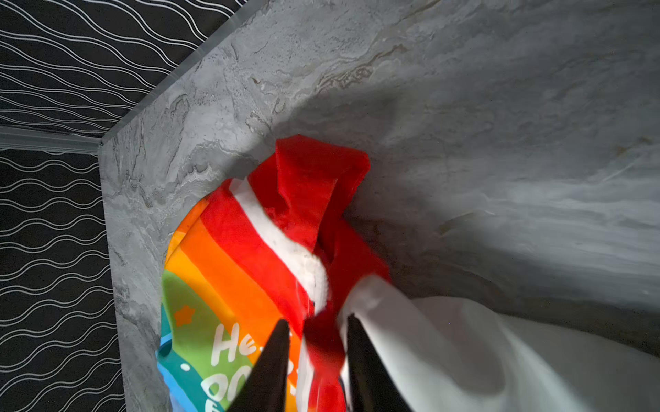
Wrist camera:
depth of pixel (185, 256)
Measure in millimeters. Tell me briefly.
Roughly 187 mm.

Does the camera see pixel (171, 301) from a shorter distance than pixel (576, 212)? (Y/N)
N.

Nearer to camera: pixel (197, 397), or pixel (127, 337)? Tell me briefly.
Pixel (197, 397) is the nearer one.

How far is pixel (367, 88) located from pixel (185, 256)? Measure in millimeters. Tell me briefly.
The distance is about 189 mm.

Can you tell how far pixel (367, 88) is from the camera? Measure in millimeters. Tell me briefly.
The camera is 173 mm from pixel (367, 88).

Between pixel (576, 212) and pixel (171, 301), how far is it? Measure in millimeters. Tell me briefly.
278 mm

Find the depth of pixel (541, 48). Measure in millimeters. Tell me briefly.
120 mm from the camera.

